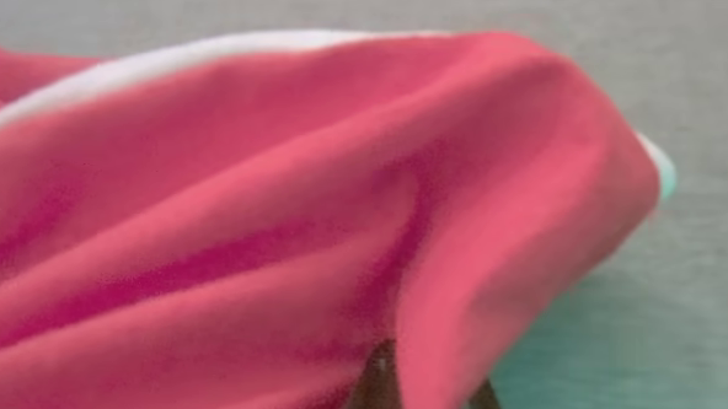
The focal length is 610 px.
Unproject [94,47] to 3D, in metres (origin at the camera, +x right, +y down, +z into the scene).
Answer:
(-0.077, -0.044, 0.189)

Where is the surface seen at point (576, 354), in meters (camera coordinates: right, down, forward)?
(0.040, 0.028, 0.108)

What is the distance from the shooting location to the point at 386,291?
0.332ft

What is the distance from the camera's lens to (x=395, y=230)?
101 mm

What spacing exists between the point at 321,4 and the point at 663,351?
13.4cm

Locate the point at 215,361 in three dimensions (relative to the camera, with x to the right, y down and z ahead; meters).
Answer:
(-0.024, 0.025, 0.097)

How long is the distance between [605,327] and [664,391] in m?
0.02

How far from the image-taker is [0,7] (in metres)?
0.21

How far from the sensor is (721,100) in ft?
0.46

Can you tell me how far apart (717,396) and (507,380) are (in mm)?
37

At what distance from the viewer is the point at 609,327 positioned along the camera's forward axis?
110 millimetres

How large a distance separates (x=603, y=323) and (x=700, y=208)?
0.116 ft

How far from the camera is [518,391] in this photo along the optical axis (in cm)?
10.6

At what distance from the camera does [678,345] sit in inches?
4.16

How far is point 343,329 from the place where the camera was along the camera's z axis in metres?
0.10

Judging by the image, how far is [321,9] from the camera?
7.26 inches
